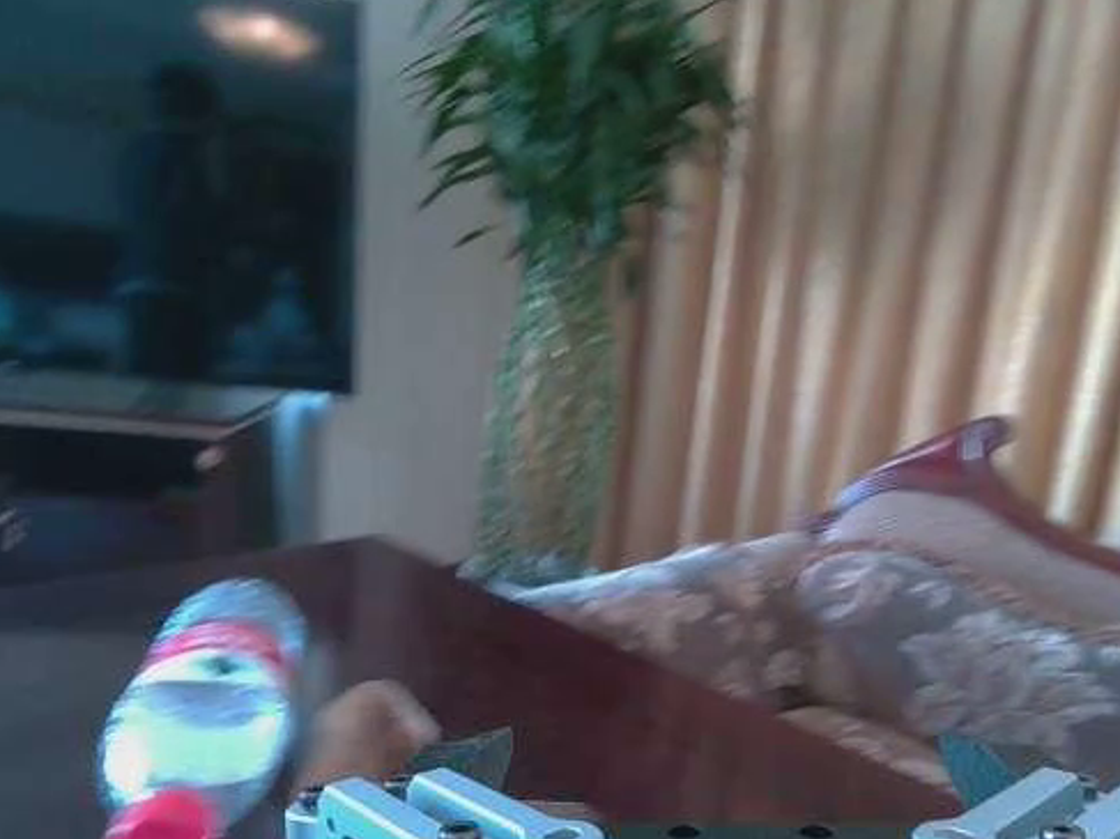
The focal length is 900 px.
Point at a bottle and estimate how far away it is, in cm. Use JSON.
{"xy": [189, 727], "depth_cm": 37.8}
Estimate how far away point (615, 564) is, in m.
2.941
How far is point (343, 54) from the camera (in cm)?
212.1
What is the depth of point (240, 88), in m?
2.058
